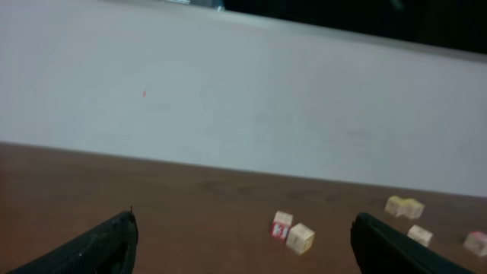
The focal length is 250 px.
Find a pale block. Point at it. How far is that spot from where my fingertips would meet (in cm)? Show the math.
Where the fingertips would meet: at (243, 225), depth ≈ 9.5 cm
Pale block: at (472, 240), depth ≈ 46.2 cm
Ahead = object depth − fingertip depth = 46.2 − 9.5 = 36.7 cm
Right of the fingertips ≈ 42.9 cm
Down from the fingertips ≈ 15.9 cm
Total distance = √(ahead² + right² + down²) = √(36.7² + 42.9² + 15.9²) = 58.7 cm
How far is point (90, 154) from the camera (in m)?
0.613
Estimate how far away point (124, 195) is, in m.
0.472
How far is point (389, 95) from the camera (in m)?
0.609
